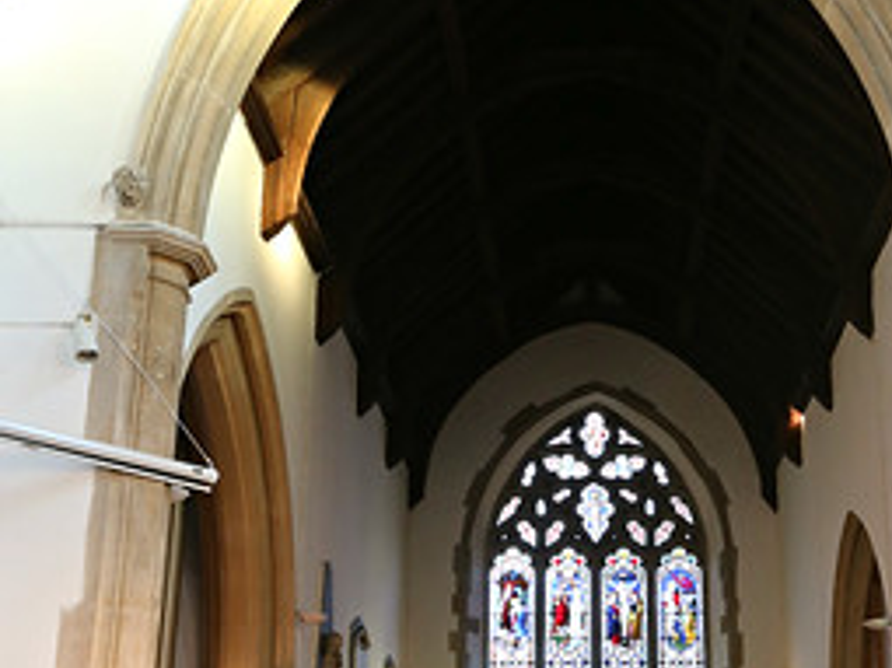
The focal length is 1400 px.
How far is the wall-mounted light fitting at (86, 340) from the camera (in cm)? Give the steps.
Edges: (87, 311), (86, 364)
True span: about 17.9 cm
Span in the image = sqrt((87 - 86)^2 + (364 - 311)^2) = 53 px
Depth = focal length * true span / span in the image = 1400 * 17.9 / 53 = 472.8 cm
